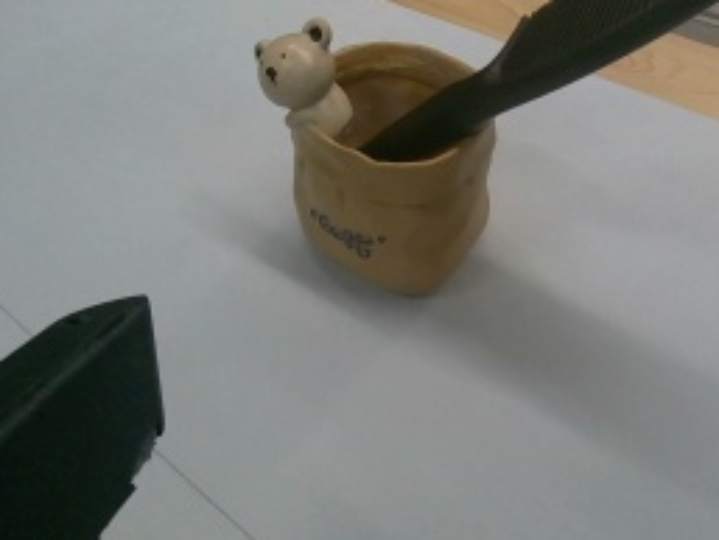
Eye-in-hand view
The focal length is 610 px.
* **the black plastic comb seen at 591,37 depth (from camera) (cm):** 15.1
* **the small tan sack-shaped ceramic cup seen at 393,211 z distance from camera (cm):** 22.0
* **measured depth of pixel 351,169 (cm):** 21.4
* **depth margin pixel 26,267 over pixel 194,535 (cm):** 8.7
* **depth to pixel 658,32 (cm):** 13.4
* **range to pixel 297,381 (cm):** 24.5
